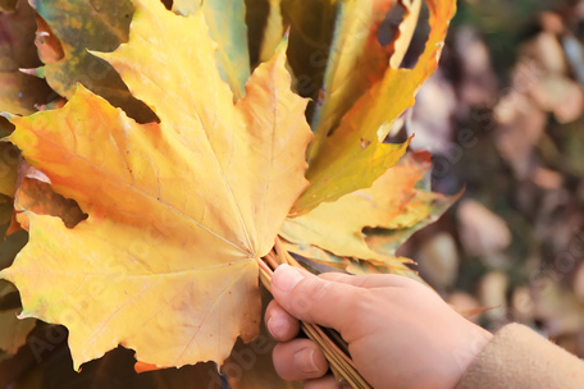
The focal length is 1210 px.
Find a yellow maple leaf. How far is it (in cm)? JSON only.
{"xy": [162, 198], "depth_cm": 54.2}
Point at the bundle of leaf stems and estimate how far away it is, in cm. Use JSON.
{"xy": [346, 361], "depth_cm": 54.3}
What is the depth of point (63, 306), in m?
0.510
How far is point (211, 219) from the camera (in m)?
0.550
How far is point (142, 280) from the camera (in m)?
0.536
